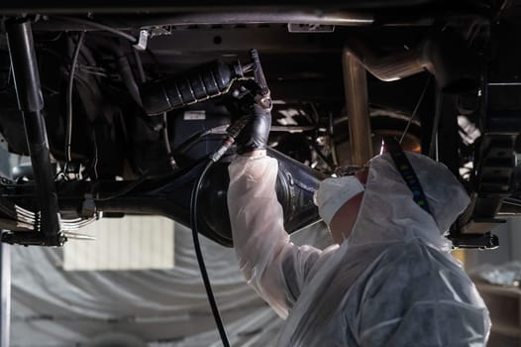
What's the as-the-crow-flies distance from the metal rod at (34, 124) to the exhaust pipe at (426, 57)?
0.98 meters
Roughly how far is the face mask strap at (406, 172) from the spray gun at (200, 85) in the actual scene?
0.58 meters
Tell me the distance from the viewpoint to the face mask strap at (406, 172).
2.05 meters
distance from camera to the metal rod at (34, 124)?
2.16 meters
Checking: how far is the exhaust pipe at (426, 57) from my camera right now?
1.94 meters
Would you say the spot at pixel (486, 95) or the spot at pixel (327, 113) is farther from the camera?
The spot at pixel (327, 113)
